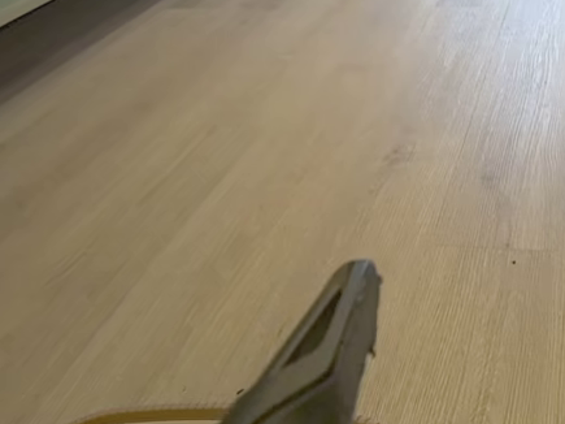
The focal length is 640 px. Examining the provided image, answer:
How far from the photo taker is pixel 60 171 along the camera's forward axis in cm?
126.9

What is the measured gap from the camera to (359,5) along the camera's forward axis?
169.9 cm

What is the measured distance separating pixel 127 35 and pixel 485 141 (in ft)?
3.541

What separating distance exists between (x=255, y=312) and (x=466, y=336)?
0.265 metres

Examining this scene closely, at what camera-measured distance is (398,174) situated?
3.322ft

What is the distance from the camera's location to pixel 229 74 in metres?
1.476

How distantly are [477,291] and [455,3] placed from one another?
106.1 cm

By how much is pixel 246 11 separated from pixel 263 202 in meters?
0.924

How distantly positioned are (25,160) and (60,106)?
0.713 feet

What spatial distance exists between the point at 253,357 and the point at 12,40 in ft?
4.729

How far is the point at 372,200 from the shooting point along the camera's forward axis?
0.976m

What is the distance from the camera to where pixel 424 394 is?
67.5 cm

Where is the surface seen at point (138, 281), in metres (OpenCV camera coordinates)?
(-0.177, 0.090, 0.960)

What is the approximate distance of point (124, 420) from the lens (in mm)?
551

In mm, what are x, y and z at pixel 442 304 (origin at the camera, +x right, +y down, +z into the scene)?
(185, 114, 766)

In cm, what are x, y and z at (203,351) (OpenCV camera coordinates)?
(-8.2, 15.9, 81.8)

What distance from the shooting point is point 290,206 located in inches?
39.93

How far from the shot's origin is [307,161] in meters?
1.107
